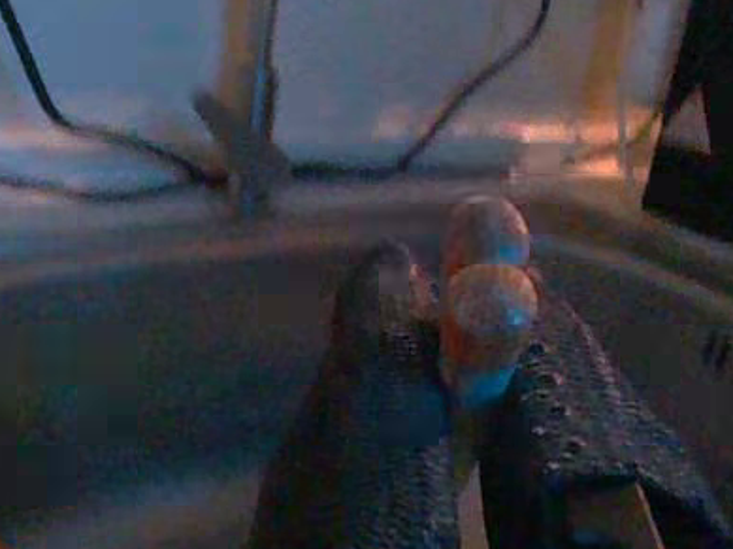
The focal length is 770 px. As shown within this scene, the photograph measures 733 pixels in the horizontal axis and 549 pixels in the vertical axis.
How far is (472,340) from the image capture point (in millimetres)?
69

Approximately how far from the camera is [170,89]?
1.552ft

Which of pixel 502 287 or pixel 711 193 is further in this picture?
pixel 711 193

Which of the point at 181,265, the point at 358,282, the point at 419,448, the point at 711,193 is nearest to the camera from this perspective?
the point at 419,448

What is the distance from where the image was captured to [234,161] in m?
0.429

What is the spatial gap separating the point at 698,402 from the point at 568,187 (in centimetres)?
21.5

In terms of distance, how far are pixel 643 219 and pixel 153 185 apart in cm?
35.2

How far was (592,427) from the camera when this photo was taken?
6.4 centimetres

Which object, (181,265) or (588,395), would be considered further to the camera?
(181,265)

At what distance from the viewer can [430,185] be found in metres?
0.571

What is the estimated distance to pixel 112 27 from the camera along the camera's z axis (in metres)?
0.437

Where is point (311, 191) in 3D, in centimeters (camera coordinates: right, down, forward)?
(-3.7, -5.6, 52.2)

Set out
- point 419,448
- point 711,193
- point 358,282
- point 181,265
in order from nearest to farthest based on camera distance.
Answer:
point 419,448
point 358,282
point 181,265
point 711,193

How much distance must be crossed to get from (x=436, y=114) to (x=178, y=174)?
21.4cm

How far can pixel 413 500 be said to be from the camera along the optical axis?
0.201ft

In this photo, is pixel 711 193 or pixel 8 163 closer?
pixel 8 163

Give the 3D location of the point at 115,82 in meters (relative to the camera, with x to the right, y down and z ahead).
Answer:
(-0.150, -0.115, 0.453)

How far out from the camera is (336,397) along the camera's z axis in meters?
0.070

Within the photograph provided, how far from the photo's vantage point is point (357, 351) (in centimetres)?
7.3

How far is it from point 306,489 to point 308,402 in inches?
0.42

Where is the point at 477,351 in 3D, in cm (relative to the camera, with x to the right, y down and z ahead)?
(1.0, 0.7, 6.9)

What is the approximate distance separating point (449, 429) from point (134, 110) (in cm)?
43.6
